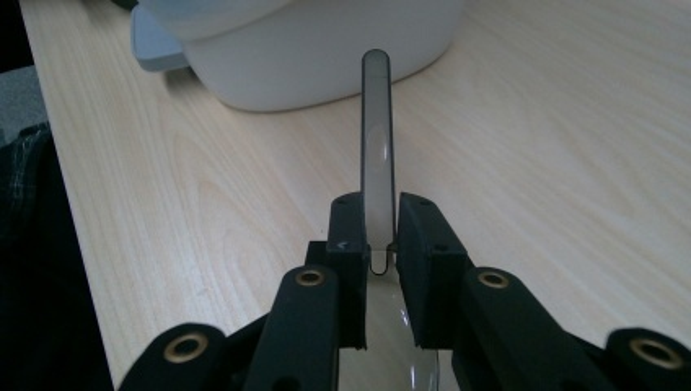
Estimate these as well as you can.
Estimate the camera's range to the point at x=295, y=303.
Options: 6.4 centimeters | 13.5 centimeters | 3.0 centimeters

6.4 centimeters

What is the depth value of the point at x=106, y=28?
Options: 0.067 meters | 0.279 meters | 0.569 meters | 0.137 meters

0.279 meters

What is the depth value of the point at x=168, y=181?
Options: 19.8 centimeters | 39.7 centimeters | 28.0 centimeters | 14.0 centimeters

19.8 centimeters

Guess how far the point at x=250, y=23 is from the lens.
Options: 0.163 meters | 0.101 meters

0.163 meters

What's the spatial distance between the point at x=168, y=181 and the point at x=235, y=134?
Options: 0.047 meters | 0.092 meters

0.047 meters

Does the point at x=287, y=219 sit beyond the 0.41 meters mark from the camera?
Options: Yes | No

No

